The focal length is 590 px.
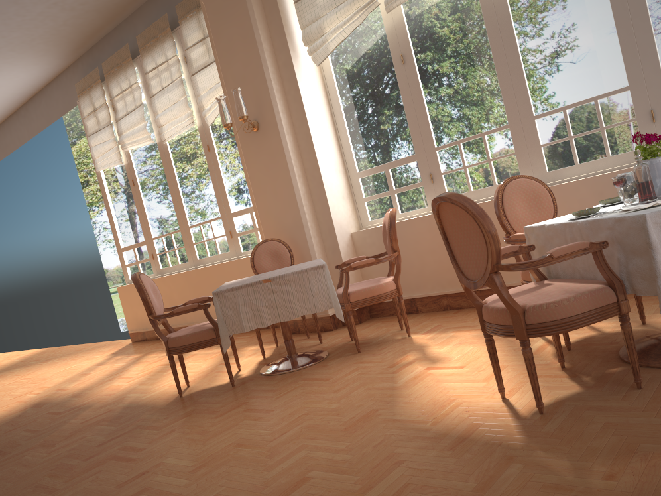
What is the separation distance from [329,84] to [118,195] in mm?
4013

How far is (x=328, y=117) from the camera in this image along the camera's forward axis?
5.35m

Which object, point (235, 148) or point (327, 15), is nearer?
point (327, 15)

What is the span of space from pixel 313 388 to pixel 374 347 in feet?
2.66

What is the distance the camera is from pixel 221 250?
682 cm

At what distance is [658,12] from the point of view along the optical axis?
3622 millimetres

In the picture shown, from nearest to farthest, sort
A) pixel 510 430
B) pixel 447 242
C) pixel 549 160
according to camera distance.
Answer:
pixel 510 430 < pixel 447 242 < pixel 549 160

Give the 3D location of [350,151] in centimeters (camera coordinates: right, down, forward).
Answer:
(18, -87, 533)

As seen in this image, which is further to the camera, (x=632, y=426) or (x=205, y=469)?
(x=205, y=469)

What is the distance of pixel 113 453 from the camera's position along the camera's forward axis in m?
3.19

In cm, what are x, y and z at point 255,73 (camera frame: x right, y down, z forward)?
(-66, -154, 521)

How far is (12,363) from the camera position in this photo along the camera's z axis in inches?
374

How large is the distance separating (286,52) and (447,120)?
5.07 feet

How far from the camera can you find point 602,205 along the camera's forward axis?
288 centimetres

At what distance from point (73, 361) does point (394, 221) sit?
5.59 metres

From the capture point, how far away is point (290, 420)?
3004mm

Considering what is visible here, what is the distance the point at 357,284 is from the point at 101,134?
5103mm

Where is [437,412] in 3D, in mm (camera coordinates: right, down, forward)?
(474, 725, 2589)

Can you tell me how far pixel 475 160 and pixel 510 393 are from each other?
241 cm

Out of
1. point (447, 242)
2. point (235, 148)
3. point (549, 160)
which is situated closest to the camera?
point (447, 242)

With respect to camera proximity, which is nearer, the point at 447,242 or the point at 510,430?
the point at 510,430

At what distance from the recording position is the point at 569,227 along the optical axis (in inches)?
99.4

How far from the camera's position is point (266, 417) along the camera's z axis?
3.15m
